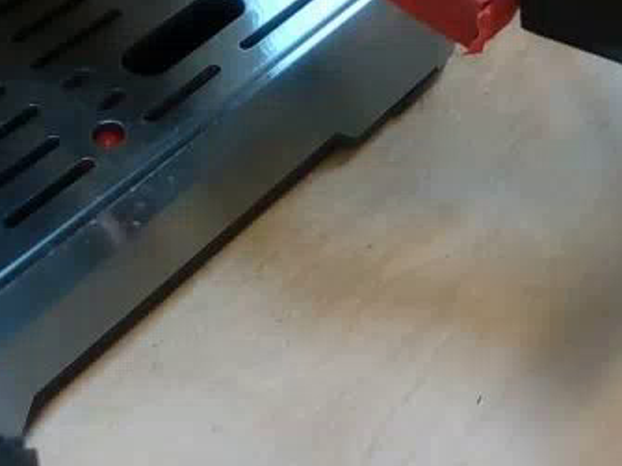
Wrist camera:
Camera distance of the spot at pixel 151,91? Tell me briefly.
About 391 millimetres from the camera.
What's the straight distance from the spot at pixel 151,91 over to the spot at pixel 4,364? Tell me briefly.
Roughly 110 millimetres.
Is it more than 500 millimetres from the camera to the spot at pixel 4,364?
no
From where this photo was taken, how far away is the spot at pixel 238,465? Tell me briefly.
Close to 362 millimetres.
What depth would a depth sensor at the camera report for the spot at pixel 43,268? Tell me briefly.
Roughly 343 millimetres.
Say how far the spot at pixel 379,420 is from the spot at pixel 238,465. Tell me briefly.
49 millimetres
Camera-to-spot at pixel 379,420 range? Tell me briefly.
The depth is 374 millimetres.
